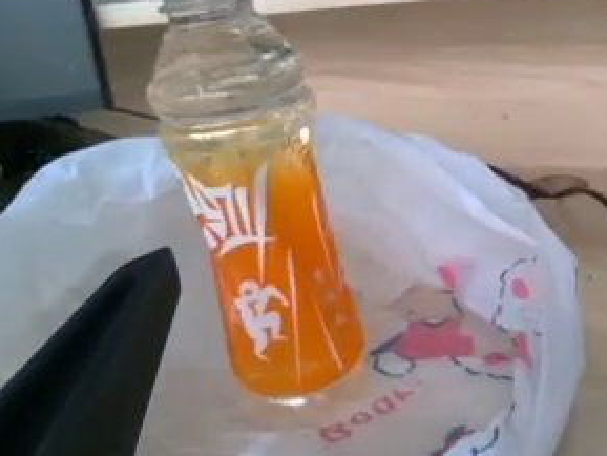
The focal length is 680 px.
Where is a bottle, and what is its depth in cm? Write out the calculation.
Location: (261, 234)
Edge pixels: (178, 177), (311, 137)
Apparent size = √((311 - 178)² + (177 - 137)²) = 139 px
Actual size ≈ 6.2 cm
Distance from the camera = focal length × actual size / apparent size = 680 × 6.2 / 139 = 30.3 cm
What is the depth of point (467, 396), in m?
0.364
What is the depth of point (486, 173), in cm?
40.1
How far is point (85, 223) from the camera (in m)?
0.355
